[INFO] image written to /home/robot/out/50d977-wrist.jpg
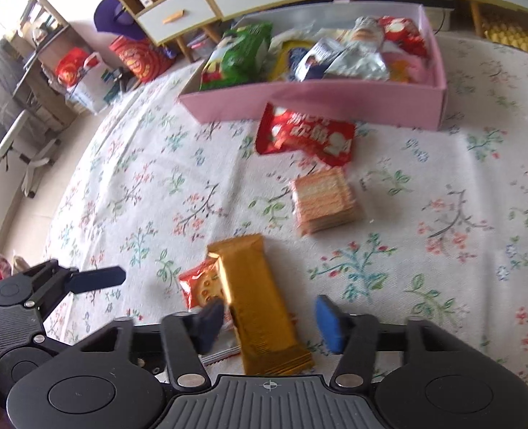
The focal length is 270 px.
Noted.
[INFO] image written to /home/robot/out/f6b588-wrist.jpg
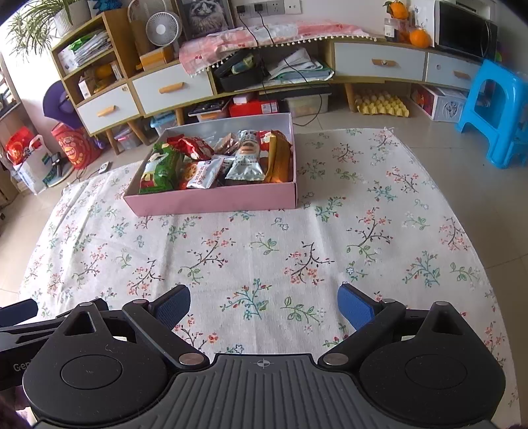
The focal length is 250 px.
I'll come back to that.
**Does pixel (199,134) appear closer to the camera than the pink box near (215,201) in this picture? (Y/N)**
N

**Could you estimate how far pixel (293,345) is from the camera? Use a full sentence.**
The estimated depth of pixel (293,345) from the camera is 214 millimeters.

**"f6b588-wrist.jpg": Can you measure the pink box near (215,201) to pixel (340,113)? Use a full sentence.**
distance from the pink box near (215,201) to pixel (340,113) is roughly 1027 millimeters

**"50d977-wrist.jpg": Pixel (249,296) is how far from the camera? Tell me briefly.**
In camera coordinates, pixel (249,296) has a depth of 142 millimeters.

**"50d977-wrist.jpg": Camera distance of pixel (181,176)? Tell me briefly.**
The z-distance from the camera to pixel (181,176) is 261 millimeters.

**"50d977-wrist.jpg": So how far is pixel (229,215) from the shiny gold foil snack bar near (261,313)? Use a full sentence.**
The direct distance between pixel (229,215) and the shiny gold foil snack bar near (261,313) works out to 98 millimeters.

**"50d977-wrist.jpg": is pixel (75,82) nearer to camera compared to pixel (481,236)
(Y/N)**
N

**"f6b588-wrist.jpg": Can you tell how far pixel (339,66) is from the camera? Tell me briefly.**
Pixel (339,66) appears at a camera distance of 869 millimeters.

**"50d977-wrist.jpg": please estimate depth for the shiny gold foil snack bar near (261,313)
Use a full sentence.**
The photo places the shiny gold foil snack bar near (261,313) at a depth of 135 millimeters.

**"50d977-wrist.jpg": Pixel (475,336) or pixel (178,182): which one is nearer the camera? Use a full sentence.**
From the camera's viewpoint, the closer of pixel (475,336) and pixel (178,182) is pixel (475,336).

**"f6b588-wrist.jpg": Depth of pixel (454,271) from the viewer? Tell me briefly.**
The range from the camera to pixel (454,271) is 220 millimeters.

